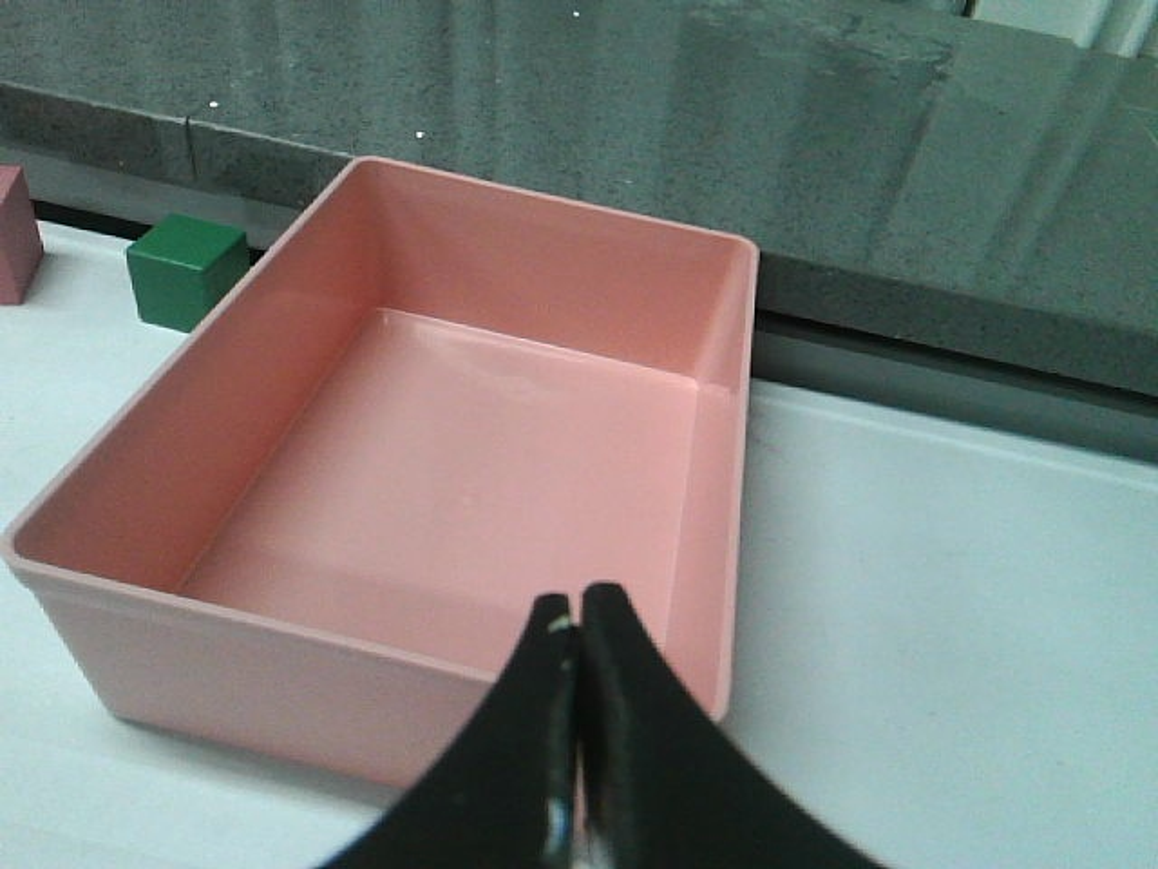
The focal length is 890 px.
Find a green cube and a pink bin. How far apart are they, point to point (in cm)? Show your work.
Green cube: pixel (187, 261), depth ~ 50.9 cm
Pink bin: pixel (464, 402), depth ~ 52.0 cm
Difference in the image plane ~ 17.5 cm
Depth difference = 52.0 - 50.9 = 1.1 cm
Total distance = sqrt(difference in the image plane**2 + depth difference**2) = sqrt(17.5**2 + 1.1**2) = 17.5 cm
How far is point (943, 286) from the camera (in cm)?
51.7
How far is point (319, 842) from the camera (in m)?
0.329
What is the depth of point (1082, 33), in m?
0.963
